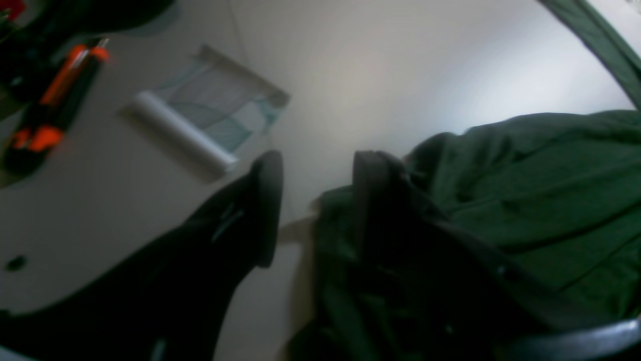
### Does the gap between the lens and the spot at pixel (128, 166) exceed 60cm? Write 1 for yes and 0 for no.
0

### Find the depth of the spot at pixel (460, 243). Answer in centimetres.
roughly 6.6cm

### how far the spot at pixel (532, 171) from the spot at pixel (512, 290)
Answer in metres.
roughly 0.287m

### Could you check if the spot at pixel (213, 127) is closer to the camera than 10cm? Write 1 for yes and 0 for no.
0

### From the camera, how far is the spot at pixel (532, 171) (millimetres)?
roughly 278mm

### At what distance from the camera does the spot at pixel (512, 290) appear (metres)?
roughly 0.053m

